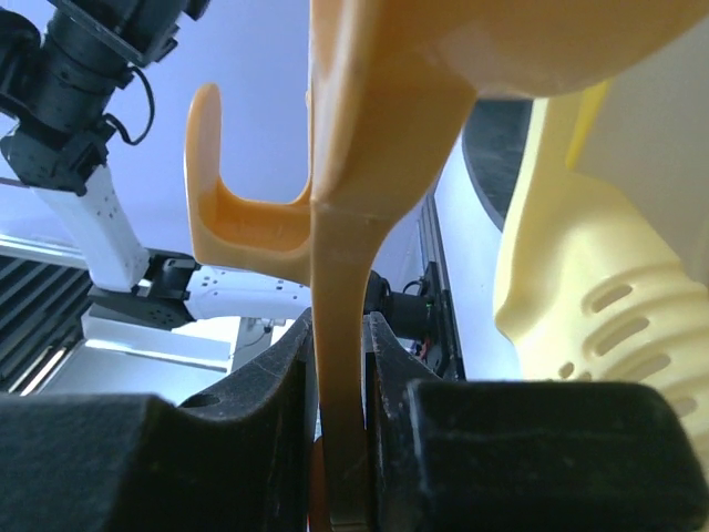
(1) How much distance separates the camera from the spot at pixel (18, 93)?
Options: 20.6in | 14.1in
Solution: 14.1in
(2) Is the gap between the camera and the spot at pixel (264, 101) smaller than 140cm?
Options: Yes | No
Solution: Yes
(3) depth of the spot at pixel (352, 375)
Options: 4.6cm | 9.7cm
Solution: 9.7cm
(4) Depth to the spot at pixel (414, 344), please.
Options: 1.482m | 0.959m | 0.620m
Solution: 0.620m
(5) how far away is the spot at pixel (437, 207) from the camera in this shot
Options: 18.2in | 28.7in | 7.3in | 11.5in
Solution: 28.7in
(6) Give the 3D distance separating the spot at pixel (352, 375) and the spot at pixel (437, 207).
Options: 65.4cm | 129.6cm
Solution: 65.4cm
